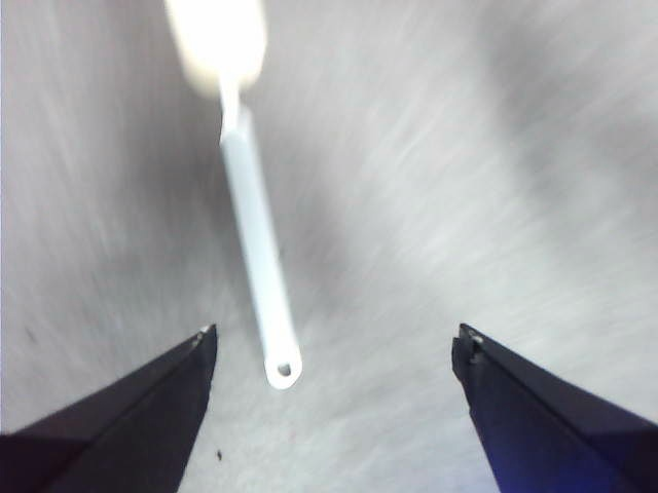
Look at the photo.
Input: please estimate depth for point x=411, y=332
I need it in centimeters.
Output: roughly 32.2 centimeters
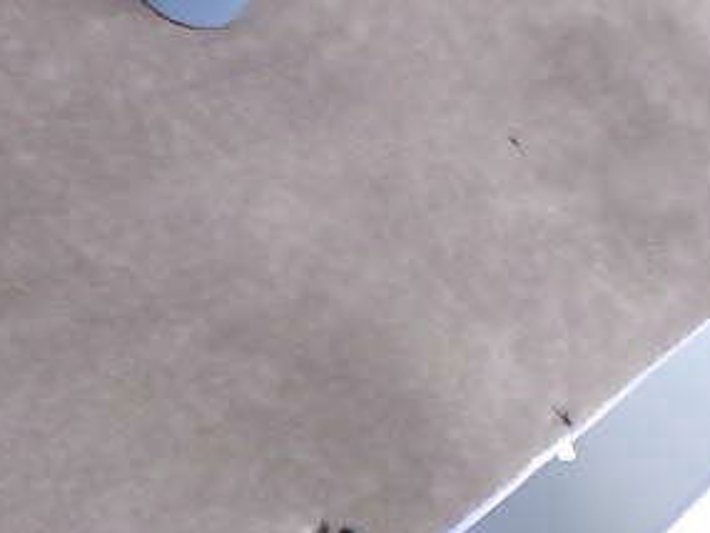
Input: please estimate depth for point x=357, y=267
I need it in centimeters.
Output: roughly 46.9 centimeters
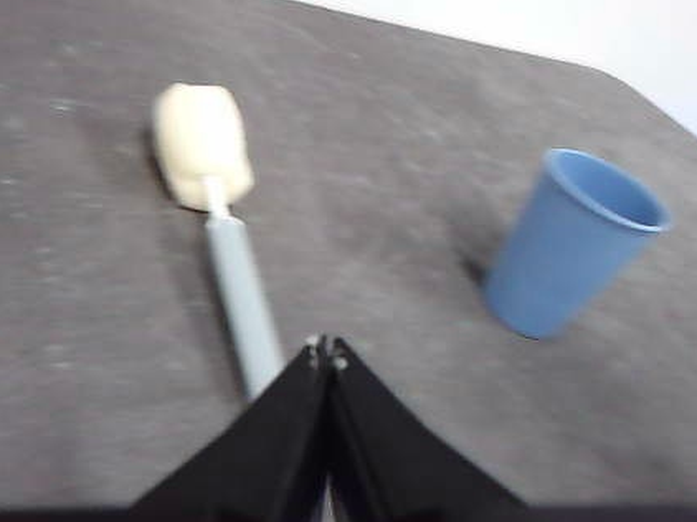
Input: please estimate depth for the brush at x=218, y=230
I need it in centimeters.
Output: roughly 41.6 centimeters
